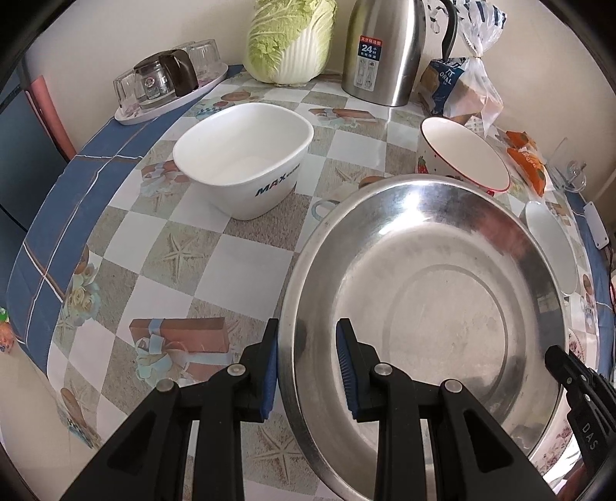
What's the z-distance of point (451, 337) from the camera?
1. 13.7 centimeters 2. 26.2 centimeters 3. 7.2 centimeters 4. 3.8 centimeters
1
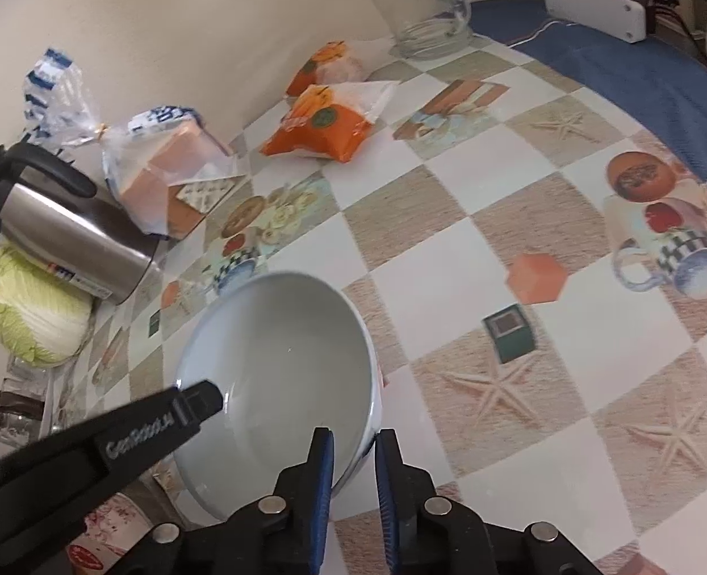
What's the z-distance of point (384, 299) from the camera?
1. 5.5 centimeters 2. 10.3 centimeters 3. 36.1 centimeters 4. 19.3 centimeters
4
